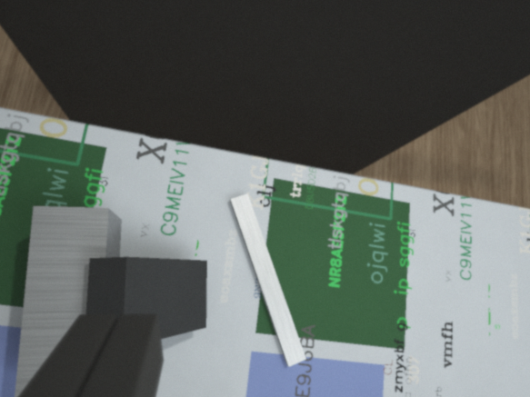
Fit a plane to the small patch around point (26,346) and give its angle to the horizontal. Roughly 0°.
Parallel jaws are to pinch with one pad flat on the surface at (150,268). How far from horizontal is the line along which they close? Roughly 40°.
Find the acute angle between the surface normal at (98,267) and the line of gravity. Roughly 40°.
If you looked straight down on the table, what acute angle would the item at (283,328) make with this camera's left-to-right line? Roughly 70°.
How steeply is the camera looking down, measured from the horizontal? Roughly 71°.
